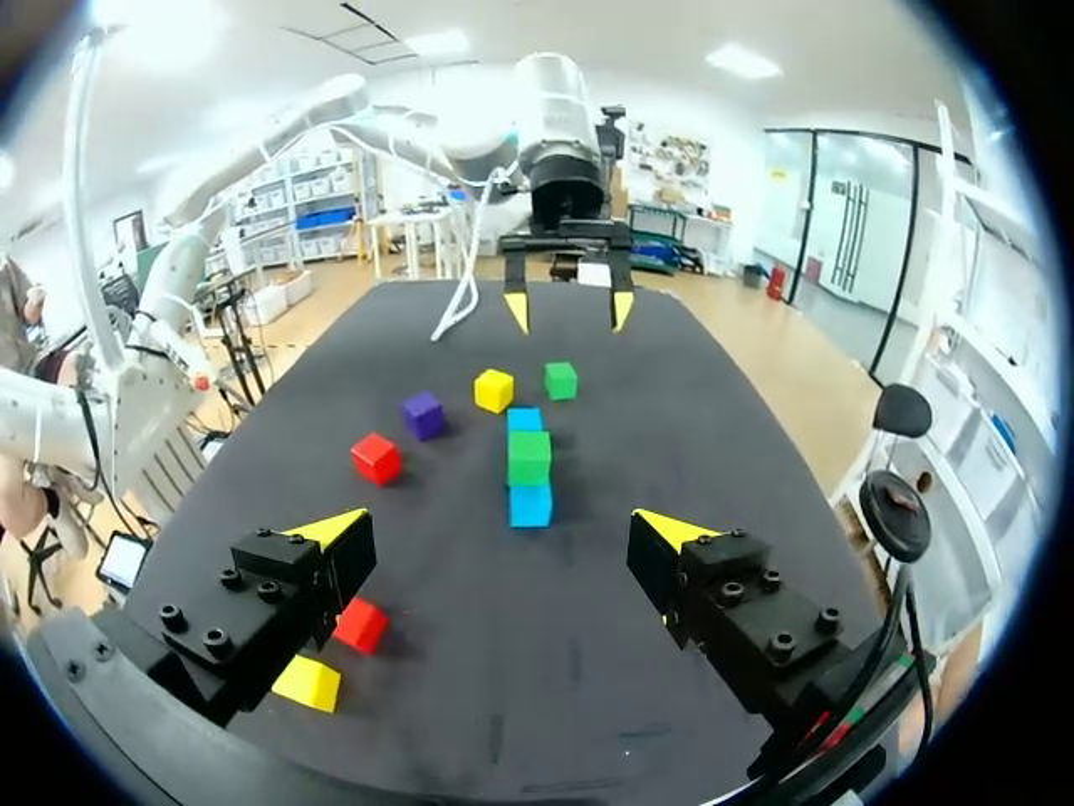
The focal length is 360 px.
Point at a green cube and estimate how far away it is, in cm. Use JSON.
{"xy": [527, 445], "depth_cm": 25.4}
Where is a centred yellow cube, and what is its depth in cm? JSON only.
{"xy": [494, 387], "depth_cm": 36.8}
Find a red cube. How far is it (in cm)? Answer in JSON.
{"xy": [375, 454], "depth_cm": 28.0}
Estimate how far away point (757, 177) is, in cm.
333.6
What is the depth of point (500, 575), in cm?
22.6
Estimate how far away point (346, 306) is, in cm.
266.8
